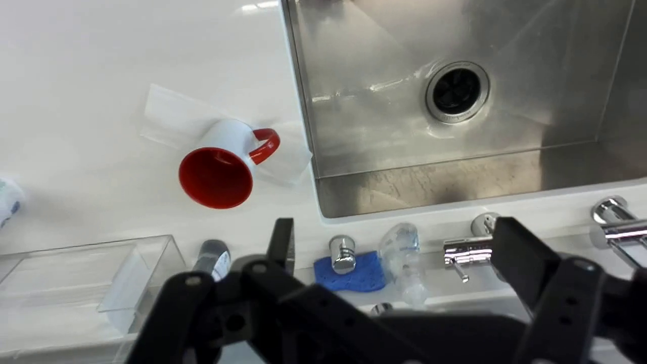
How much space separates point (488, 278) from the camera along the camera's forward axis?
60.5 centimetres

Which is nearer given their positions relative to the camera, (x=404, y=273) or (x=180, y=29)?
(x=180, y=29)

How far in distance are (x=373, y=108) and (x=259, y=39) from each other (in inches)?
12.24

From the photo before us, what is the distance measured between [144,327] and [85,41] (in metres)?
0.50

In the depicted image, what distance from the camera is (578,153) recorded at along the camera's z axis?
29.81 inches

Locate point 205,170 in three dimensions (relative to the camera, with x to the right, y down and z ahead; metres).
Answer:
(-0.159, -0.018, 0.492)

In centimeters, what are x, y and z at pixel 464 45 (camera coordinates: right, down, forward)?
(25.0, -24.9, 66.7)

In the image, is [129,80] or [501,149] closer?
[129,80]

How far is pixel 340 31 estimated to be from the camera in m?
0.64

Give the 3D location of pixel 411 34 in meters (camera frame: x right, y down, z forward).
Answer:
(0.150, -0.262, 0.649)

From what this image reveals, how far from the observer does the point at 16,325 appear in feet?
1.79

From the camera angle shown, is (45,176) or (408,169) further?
(408,169)

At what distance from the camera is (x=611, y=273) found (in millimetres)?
601

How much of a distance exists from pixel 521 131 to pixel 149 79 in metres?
0.70

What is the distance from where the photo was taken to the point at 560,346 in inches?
2.96

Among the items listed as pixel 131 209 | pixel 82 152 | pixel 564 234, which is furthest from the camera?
pixel 564 234

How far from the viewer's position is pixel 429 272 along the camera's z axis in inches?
24.85

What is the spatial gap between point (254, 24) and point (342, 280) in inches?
16.03

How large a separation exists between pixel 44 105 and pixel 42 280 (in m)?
0.27

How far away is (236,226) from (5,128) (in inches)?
13.67

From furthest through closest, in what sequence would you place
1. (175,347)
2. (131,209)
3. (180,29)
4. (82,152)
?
(131,209)
(82,152)
(180,29)
(175,347)

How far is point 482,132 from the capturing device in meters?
0.76

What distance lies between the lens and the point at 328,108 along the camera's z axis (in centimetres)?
71.6
